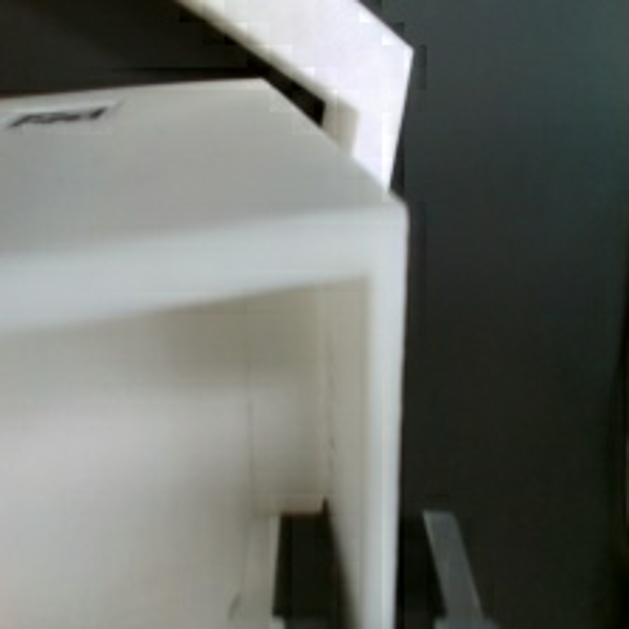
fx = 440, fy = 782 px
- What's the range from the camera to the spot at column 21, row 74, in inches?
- I'd estimate 5.8 in.
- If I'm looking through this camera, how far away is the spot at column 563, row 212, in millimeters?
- 274 mm.
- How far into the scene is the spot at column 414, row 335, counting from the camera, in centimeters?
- That's 24.0 cm.
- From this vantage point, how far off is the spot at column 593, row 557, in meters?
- It's roughly 0.357 m from the lens.
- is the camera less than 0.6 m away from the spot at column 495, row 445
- yes
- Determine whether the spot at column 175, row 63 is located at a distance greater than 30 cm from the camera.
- no
